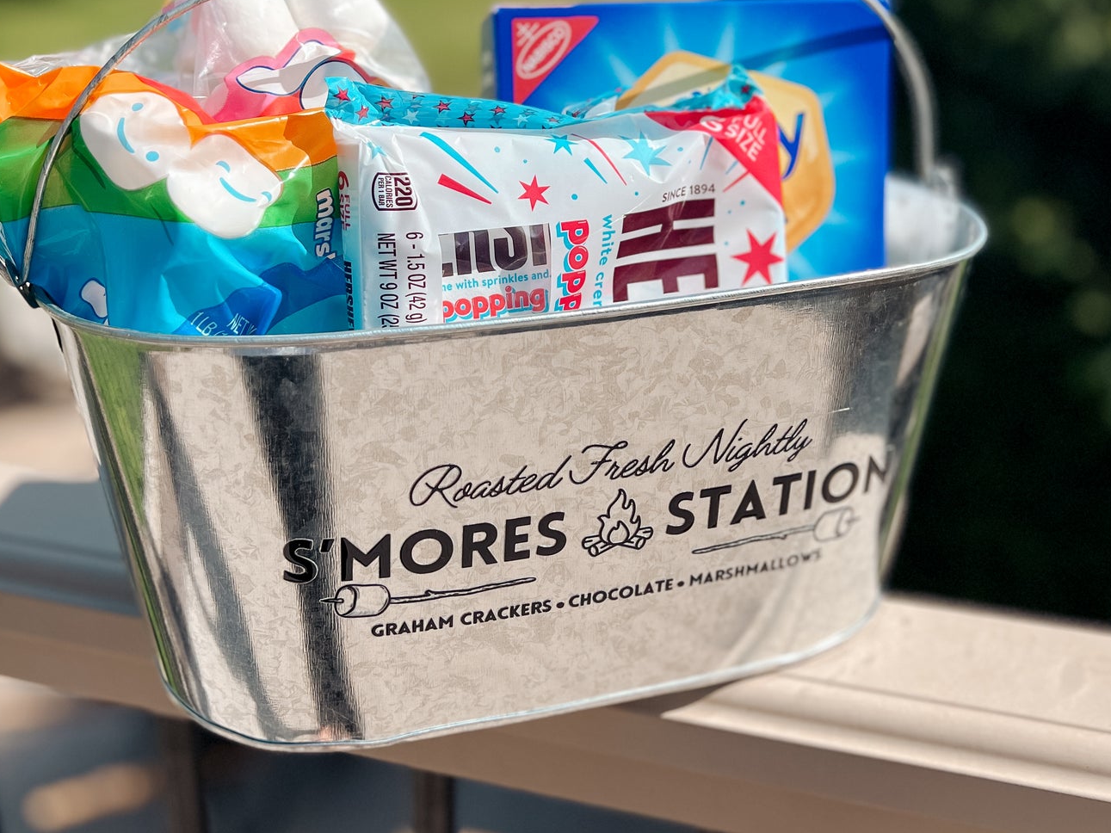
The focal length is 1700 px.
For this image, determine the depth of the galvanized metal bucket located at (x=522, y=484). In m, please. Approx. 0.522 meters
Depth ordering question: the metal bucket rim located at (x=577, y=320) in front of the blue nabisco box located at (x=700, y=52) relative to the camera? Yes
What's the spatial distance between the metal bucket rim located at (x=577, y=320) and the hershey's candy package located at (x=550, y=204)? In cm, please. Approx. 4.0 centimeters
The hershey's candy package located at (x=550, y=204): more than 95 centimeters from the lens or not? No
